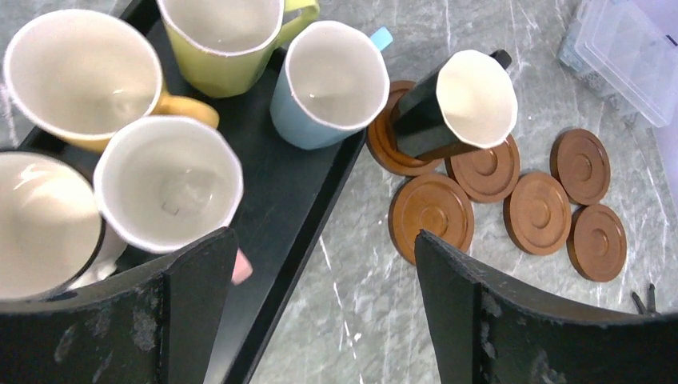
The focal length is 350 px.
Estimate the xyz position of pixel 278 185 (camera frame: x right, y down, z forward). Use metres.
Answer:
(-0.059, -0.009, 0.343)

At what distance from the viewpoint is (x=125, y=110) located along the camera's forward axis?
11.57 inches

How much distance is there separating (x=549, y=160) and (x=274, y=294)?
1.350 feet

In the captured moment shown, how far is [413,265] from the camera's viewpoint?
384 millimetres

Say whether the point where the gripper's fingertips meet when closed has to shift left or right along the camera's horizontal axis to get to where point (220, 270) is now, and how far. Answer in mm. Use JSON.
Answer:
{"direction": "left", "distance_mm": 38}

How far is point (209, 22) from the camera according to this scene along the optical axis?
11.75 inches

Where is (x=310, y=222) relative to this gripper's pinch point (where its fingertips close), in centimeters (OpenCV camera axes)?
(-2.1, 1.1, 19.2)

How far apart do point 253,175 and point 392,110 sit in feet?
0.511

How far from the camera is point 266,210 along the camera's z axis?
0.337 metres

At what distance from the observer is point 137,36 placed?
21.7 cm

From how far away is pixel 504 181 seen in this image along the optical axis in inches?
17.07

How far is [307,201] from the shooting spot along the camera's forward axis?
352 millimetres

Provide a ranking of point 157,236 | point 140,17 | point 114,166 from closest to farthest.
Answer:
point 114,166 < point 157,236 < point 140,17

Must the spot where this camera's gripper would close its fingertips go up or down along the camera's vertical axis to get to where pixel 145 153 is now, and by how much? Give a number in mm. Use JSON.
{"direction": "up", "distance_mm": 43}

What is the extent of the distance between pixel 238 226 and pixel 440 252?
0.815 feet

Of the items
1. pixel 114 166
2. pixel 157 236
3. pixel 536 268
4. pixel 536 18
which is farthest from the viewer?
pixel 536 18

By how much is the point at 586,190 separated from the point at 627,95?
0.503ft

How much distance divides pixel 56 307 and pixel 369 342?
1.117 ft

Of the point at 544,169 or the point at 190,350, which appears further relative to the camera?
the point at 544,169

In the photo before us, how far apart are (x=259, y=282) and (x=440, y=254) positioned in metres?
0.248

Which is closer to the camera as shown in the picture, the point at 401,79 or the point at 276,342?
the point at 276,342

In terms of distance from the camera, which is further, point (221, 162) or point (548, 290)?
point (548, 290)

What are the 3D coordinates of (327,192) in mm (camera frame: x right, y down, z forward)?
(-11, -2, 349)

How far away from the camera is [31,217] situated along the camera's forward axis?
0.842 feet

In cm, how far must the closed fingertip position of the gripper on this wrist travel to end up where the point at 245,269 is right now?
10.6

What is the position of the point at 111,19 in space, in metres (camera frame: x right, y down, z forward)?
(-0.141, -0.109, 0.213)

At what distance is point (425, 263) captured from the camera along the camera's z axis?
5.17 inches
